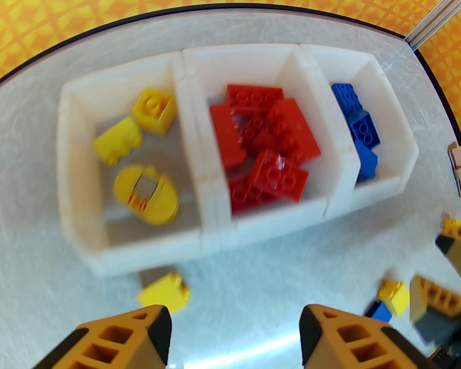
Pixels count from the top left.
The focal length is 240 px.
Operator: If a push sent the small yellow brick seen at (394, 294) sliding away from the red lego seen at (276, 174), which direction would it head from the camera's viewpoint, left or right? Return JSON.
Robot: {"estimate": "right"}
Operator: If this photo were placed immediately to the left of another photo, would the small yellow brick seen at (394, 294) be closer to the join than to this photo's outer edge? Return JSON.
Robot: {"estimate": "yes"}
